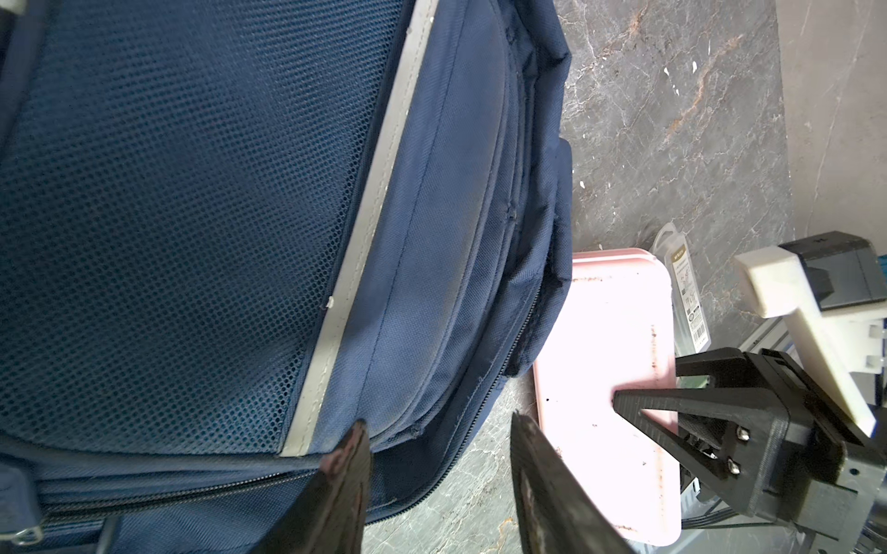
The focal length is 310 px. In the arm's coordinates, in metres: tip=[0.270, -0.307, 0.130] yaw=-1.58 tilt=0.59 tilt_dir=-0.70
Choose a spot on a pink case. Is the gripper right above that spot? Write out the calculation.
Pink case: pixel (610, 336)
Spot straight below the gripper: (395, 382)
Error right in the picture ≈ 0.146 m
Error up in the picture ≈ 0.004 m
Picture right, in the arm's axes = (cos(yaw), sin(yaw)) = (cos(-1.58), sin(-1.58)) = (-0.009, -1.000)
Picture up, in the arm's axes = (-sin(yaw), cos(yaw)) = (1.000, -0.009)
Move = error right · picture right + error up · picture up = 0.146 · (-0.009, -1.000) + 0.004 · (1.000, -0.009) = (0.003, -0.146) m
New position = tip + move = (0.270, -0.307) + (0.003, -0.146) = (0.273, -0.453) m
Distance to move = √(0.003² + (-0.146)²) = 0.146 m
Lined up (within 0.02 m)? 0.146 ≥ 0.02, so no
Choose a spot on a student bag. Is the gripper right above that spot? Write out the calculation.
Student bag: pixel (192, 216)
Spot straight below the gripper: (395, 382)
Error right in the picture ≈ -0.069 m
Error up in the picture ≈ 0.064 m
Picture right, in the arm's axes = (cos(yaw), sin(yaw)) = (cos(-1.58), sin(-1.58)) = (-0.009, -1.000)
Picture up, in the arm's axes = (-sin(yaw), cos(yaw)) = (1.000, -0.009)
Move = error right · picture right + error up · picture up = -0.069 · (-0.009, -1.000) + 0.064 · (1.000, -0.009) = (0.065, 0.068) m
New position = tip + move = (0.270, -0.307) + (0.065, 0.068) = (0.335, -0.239) m
Distance to move = √(0.065² + 0.068²) = 0.094 m
Lined up (within 0.02 m)? 0.094 ≥ 0.02, so no
